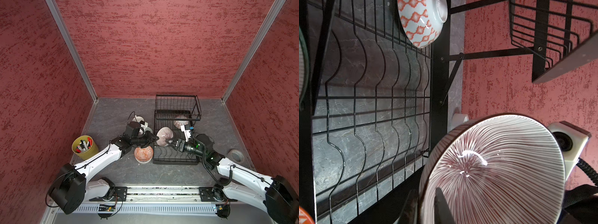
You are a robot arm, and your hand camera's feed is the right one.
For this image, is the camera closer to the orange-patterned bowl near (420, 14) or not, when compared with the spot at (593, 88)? yes
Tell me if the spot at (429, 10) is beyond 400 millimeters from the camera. no
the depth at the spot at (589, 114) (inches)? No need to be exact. approx. 23 inches
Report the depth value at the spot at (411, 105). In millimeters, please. approx. 335 millimeters
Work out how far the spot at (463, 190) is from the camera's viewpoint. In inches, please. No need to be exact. approx. 6 inches
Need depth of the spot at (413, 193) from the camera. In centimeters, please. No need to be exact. approx. 9 centimeters
